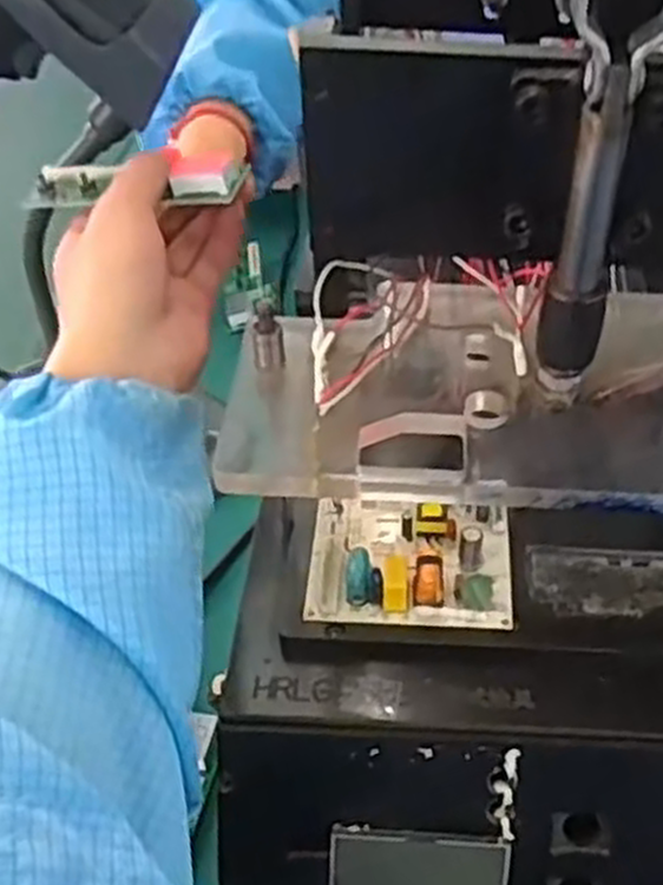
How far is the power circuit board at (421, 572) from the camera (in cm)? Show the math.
Endpoints: (309, 558), (510, 566)
Real size ≈ 9.0 cm
Size in pixels = sqrt((510 - 309)^2 + (566 - 558)^2) = 201 px
Focal length ≈ 940 px
Depth = focal length * real size / size in pixels = 940 * 9.0 / 201 = 42.1 cm
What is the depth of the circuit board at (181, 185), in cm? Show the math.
Endpoints: (35, 184), (247, 179)
Real size ≈ 9.4 cm
Size in pixels = sqrt((247 - 35)^2 + (184 - 179)^2) = 212 px
Depth = focal length * real size / size in pixels = 940 * 9.4 / 212 = 41.7 cm
